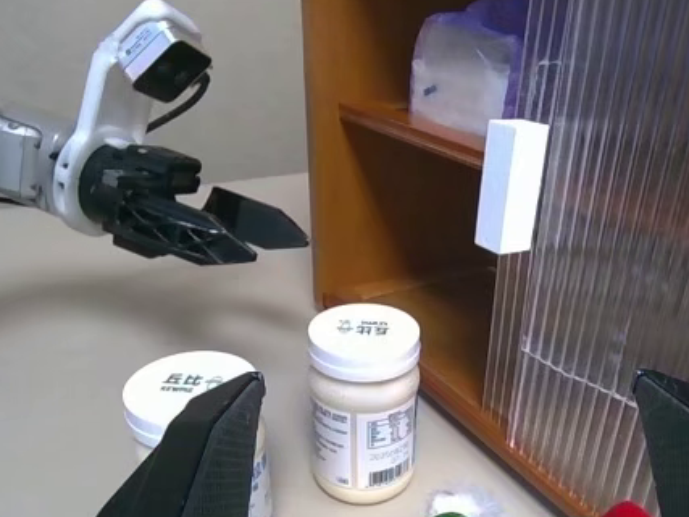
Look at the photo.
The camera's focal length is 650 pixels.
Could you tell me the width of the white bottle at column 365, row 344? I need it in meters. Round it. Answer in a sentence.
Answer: A gripper closing on the white bottle at column 365, row 344 needs an opening of about 0.05 meters.
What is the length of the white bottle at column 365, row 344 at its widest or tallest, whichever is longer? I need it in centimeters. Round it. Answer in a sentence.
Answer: The real-world length of the white bottle at column 365, row 344 comes to approximately 10 centimeters.
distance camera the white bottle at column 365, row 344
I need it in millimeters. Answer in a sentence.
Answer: Along the camera's viewing axis, the white bottle at column 365, row 344 is 304 millimeters out.
